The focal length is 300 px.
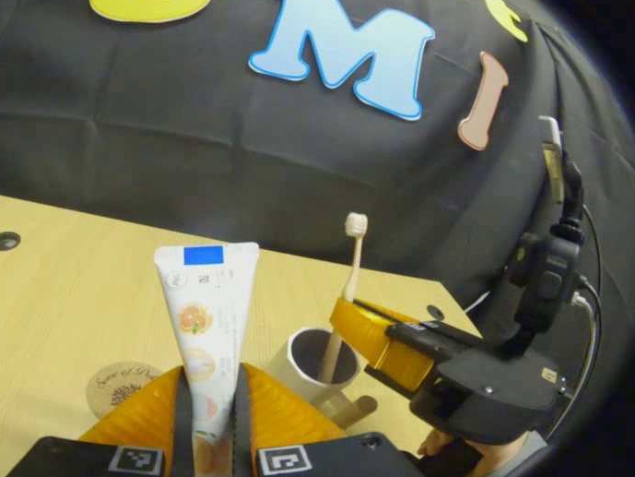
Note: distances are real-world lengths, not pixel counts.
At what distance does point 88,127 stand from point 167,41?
0.945 ft

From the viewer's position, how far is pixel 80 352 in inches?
8.82

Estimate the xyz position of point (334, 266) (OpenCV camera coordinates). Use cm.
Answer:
(4.1, 7.3, 70.3)

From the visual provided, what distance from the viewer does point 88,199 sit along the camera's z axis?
1.802 ft

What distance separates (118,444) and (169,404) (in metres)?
0.03

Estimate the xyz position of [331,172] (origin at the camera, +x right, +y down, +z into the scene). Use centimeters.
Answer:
(3.9, -17.3, 68.9)

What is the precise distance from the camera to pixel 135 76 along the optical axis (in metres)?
0.45

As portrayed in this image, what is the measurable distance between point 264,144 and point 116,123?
340 millimetres

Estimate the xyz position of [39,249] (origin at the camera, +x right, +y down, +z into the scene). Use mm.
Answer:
(-442, 21, 319)

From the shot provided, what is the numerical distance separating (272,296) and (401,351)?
335 millimetres

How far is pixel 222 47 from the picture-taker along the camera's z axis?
1.571ft

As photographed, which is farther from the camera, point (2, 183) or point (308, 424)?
point (2, 183)

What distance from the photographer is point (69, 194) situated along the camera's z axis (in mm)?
524

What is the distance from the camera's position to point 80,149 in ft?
1.59

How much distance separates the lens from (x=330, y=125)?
2.071ft

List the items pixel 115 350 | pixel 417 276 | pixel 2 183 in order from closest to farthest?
pixel 115 350, pixel 2 183, pixel 417 276

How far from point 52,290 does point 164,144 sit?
1.393 feet

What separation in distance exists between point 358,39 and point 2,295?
0.87 metres

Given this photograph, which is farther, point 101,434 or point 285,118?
point 285,118

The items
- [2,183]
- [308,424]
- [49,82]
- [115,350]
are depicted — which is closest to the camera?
[308,424]

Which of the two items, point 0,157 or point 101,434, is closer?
point 101,434

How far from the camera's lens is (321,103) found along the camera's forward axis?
0.60 m

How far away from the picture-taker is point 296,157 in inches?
25.51
